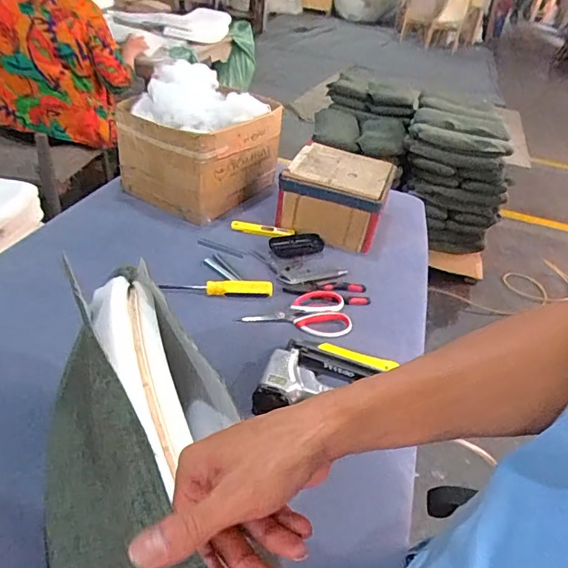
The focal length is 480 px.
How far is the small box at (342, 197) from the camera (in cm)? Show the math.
Edges: (278, 176), (382, 210)
Real size parallel to the image plane ≈ 24.1 cm
Size in the image = √((382 − 278)² + (210 − 176)²) = 109 px
Distance = focal length × real size / size in the image = 480 × 24.1 / 109 = 106.1 cm
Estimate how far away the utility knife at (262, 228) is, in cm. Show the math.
Edges: (230, 223), (294, 234)
Real size parallel to the image plane ≈ 13.7 cm
Size in the image = √((294 − 230)² + (234 − 223)²) = 65 px
Distance = focal length × real size / size in the image = 480 × 13.7 / 65 = 101.2 cm
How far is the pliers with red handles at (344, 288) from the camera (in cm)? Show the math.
Edges: (282, 288), (369, 298)
Real size parallel to the image plane ≈ 16.0 cm
Size in the image = √((369 − 282)² + (298 − 288)²) = 88 px
Distance = focal length × real size / size in the image = 480 × 16.0 / 88 = 87.3 cm
